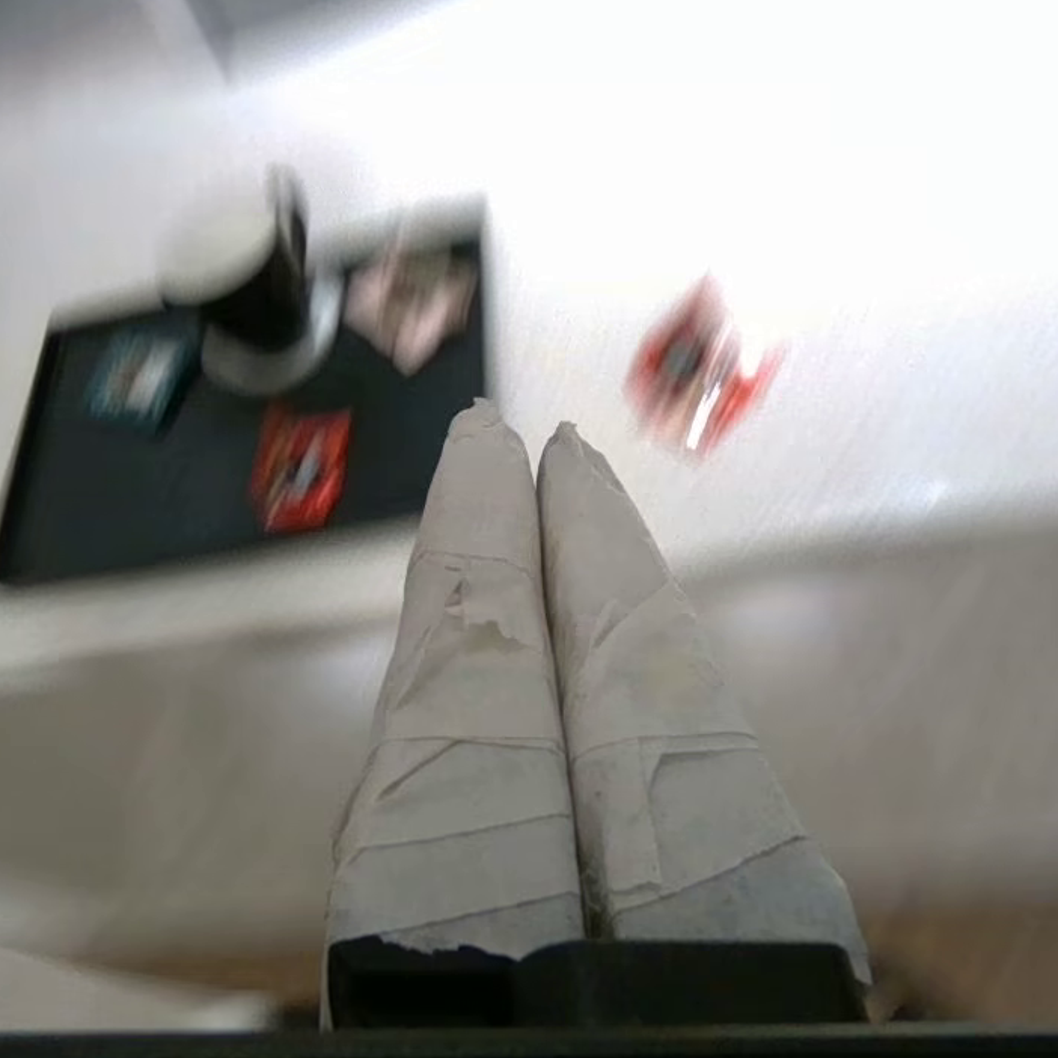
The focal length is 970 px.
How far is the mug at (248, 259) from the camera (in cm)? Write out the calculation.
True span ~ 9.0 cm
Edge pixels: (163, 259), (306, 259)
Span in pixels = 306 - 163 = 143 px
Distance = focal length * true span / span in pixels = 970 * 9.0 / 143 = 61.0 cm
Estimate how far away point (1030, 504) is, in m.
0.49
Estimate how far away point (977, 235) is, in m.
0.59
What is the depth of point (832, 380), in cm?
56.4
